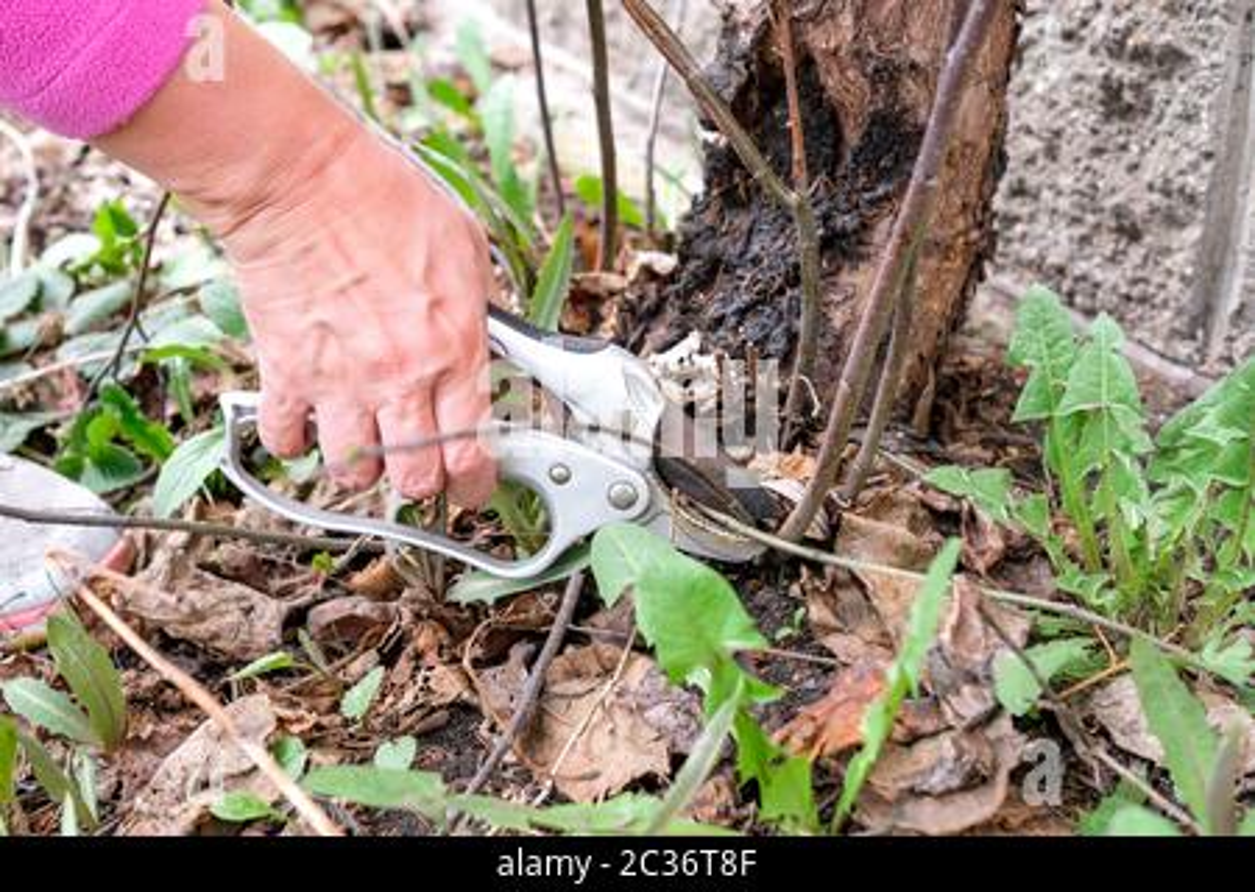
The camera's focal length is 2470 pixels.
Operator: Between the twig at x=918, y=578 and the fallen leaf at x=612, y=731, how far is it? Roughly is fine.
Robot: My estimate is 128 mm.
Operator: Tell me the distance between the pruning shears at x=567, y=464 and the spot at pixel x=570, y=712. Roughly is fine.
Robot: The distance is about 91 mm.
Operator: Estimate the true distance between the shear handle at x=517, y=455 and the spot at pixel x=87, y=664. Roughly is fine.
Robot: I get 172 mm.
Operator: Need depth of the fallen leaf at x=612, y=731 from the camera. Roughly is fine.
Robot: Maybe 880 mm.
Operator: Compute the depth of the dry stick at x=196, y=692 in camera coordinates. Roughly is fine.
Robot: The depth is 812 mm.
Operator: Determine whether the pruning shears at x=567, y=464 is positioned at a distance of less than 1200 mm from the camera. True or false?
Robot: True
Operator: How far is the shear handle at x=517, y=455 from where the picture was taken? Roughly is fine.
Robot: 883 mm or so.
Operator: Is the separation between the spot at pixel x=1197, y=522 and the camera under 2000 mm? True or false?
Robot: True
